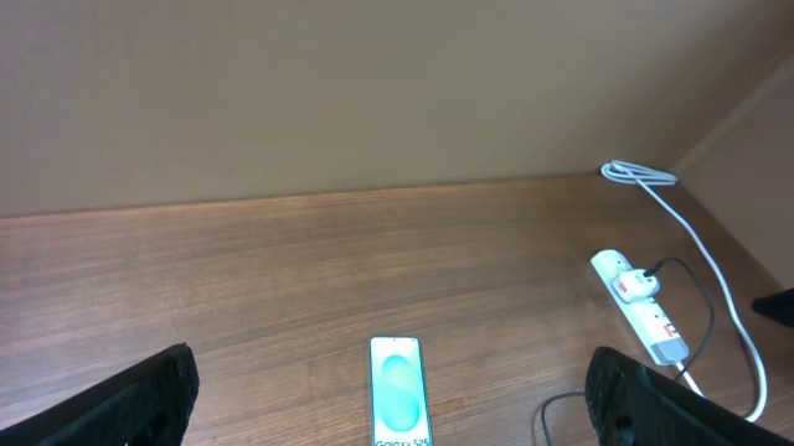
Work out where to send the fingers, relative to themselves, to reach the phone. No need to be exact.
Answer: 0 centimetres right, then 36 centimetres down, then 27 centimetres forward.
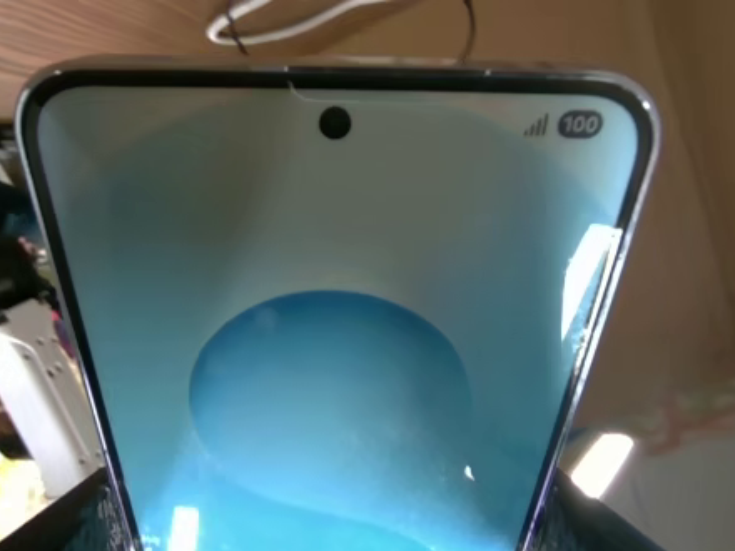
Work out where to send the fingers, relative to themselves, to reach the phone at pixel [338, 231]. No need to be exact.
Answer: 0 centimetres right, then 5 centimetres up, then 1 centimetre back.
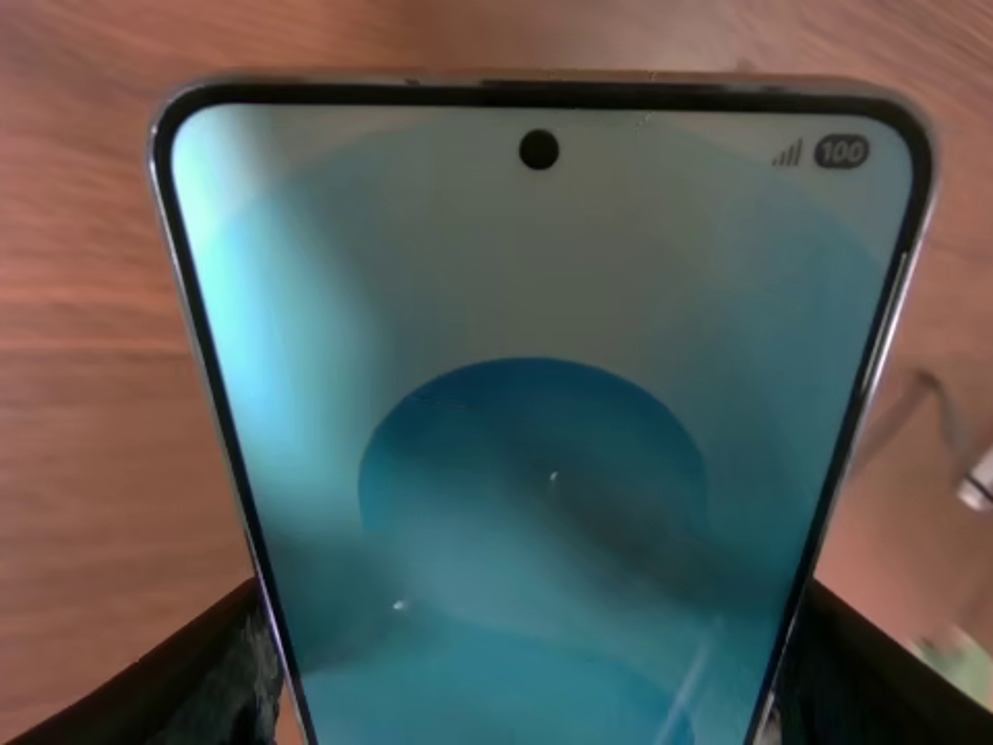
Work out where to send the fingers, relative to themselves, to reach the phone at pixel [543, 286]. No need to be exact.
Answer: 0 centimetres right, then 5 centimetres up, then 1 centimetre back.
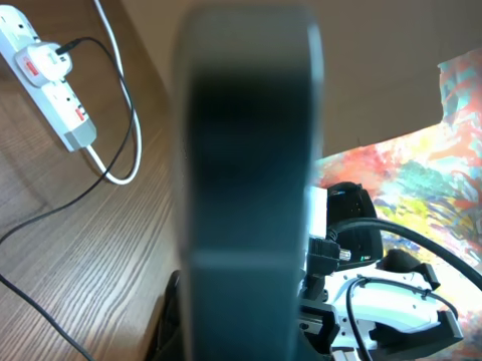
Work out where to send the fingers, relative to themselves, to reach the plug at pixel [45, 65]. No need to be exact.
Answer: 25 centimetres left, then 2 centimetres up, then 37 centimetres forward.
